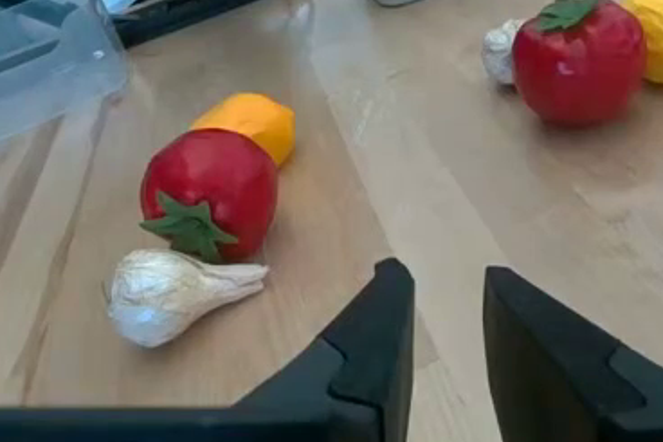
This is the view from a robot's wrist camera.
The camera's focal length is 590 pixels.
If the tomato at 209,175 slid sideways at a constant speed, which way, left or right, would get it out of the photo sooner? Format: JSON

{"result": "left"}

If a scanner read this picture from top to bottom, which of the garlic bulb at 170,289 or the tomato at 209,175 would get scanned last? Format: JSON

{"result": "the garlic bulb"}

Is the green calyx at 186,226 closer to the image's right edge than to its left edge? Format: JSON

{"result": "no"}

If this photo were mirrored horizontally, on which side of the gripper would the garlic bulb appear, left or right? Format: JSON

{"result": "right"}

